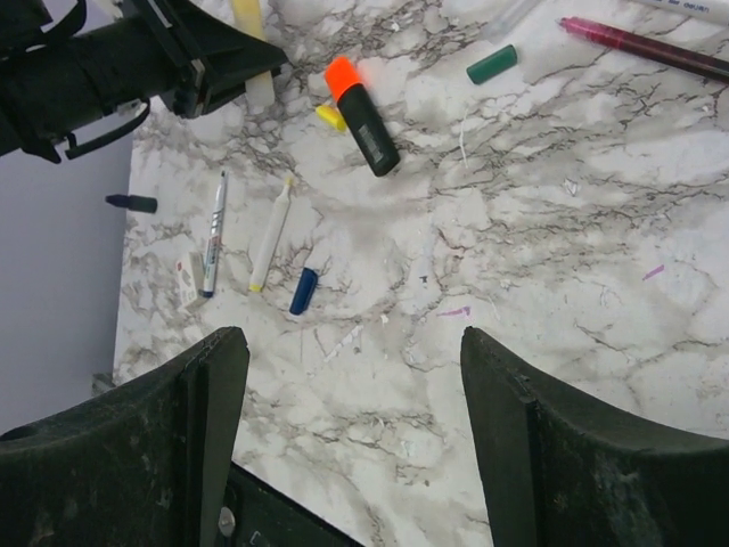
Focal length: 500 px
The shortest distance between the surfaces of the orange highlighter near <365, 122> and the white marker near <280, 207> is 9 cm.
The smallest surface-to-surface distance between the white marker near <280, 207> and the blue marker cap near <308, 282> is 5 cm.
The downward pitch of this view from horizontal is 48°.
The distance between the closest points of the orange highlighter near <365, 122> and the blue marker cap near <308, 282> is 10 cm.
